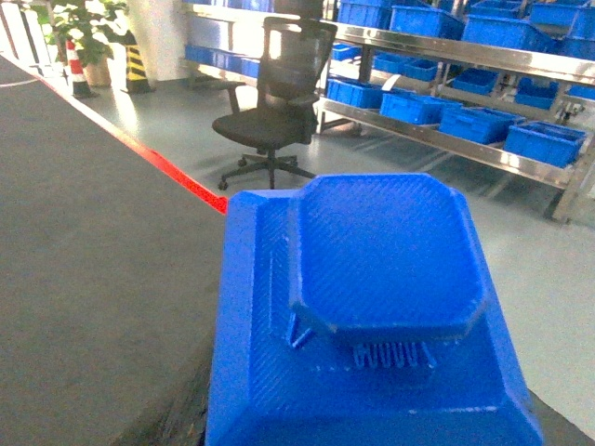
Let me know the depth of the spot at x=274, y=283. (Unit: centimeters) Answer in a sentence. Measured from the camera, the spot at x=274, y=283 is 6.5 cm away.
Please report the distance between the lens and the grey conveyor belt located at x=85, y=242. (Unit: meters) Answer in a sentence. From the lens, the grey conveyor belt located at x=85, y=242 is about 0.533 m away.
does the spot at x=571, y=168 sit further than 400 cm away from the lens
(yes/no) no
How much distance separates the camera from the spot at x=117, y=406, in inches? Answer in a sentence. From the lens, the spot at x=117, y=406 is about 13.0 in away.
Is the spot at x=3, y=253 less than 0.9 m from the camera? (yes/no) yes
